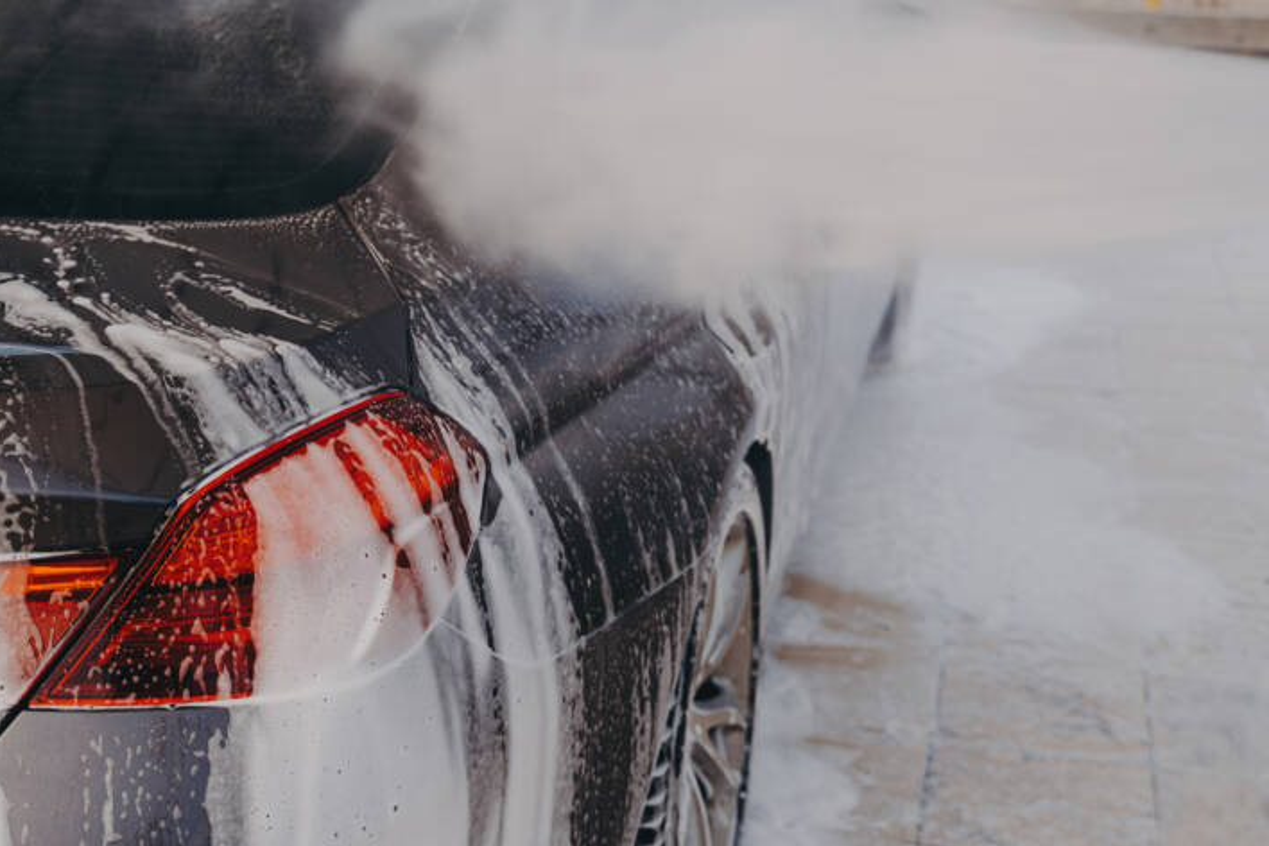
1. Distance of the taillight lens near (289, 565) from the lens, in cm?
159.7 cm, roughly.
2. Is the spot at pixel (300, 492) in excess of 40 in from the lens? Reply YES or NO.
YES
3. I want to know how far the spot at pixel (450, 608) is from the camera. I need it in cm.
The spot at pixel (450, 608) sits about 170.4 cm away.
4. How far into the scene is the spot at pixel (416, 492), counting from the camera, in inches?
The spot at pixel (416, 492) sits about 65.8 in away.
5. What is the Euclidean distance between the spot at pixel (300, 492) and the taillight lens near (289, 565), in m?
About 0.052 m, straight-line.
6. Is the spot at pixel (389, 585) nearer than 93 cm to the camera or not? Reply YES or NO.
NO
